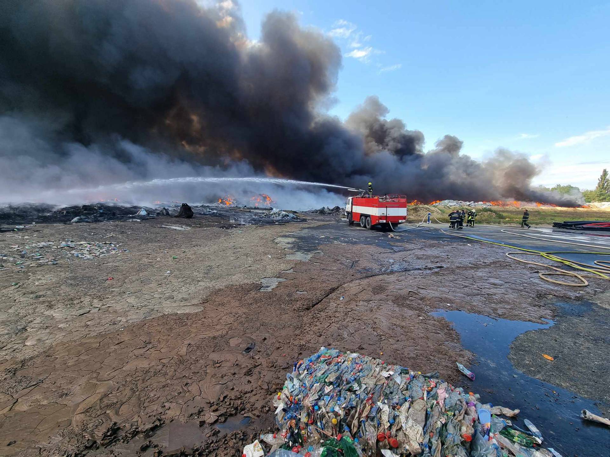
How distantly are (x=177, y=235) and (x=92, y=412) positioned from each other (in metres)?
9.99

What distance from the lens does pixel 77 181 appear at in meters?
21.1

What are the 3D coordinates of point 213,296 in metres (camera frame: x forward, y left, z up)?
(4.99, 1.88, -1.40)

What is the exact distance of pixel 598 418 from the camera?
2.35 meters

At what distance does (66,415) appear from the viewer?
2293 millimetres

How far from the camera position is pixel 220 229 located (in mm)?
14008

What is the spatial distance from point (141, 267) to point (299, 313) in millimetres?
4939

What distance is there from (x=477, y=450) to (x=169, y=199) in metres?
32.4

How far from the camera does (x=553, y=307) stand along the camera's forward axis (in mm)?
4859

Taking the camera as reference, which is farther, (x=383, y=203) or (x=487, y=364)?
(x=383, y=203)

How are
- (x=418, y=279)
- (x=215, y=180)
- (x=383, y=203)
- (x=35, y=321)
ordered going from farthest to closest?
(x=215, y=180), (x=383, y=203), (x=418, y=279), (x=35, y=321)

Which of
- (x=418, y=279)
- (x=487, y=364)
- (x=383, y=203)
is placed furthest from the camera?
(x=383, y=203)

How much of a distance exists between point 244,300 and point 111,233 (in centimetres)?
894

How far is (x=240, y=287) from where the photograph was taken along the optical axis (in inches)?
215

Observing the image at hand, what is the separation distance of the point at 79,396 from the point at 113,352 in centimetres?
71

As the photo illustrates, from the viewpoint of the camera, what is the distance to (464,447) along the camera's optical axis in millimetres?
1739

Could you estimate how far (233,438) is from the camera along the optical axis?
2.15m

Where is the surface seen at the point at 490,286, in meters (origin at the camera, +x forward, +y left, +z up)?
(5.96, -4.53, -1.43)

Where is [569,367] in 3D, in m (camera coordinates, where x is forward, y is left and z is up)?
(3.11, -3.39, -1.79)

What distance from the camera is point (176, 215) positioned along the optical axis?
16.4 meters

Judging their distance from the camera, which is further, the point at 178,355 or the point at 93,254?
the point at 93,254

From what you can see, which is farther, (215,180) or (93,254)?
(215,180)

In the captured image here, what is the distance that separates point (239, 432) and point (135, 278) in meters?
5.05
